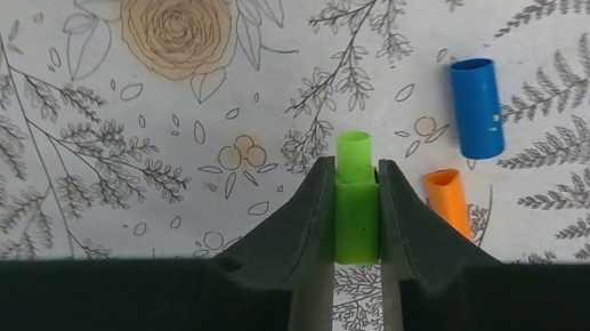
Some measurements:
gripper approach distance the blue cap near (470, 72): 2.6 cm
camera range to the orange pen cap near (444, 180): 17.5 cm
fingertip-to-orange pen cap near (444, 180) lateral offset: 3.0 cm to the right
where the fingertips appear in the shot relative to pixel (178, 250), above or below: above
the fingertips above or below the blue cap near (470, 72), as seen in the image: below
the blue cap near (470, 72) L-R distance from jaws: 3.5 cm to the right
